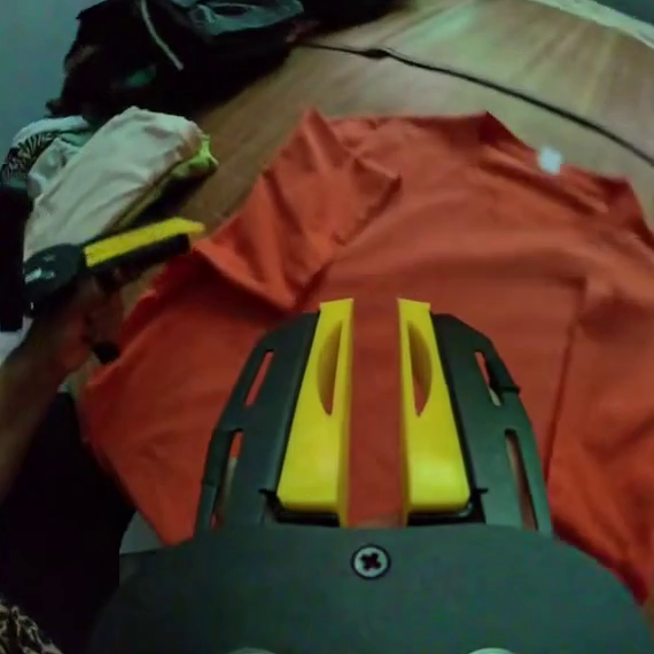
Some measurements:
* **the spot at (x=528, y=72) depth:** 14 in.
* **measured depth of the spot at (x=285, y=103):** 18 in.
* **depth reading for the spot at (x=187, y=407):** 12 in.
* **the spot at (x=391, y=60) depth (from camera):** 17 in.
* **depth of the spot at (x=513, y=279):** 10 in.
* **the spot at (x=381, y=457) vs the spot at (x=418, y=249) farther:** The spot at (x=418, y=249).
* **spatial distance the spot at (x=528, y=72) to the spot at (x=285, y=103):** 16 in.
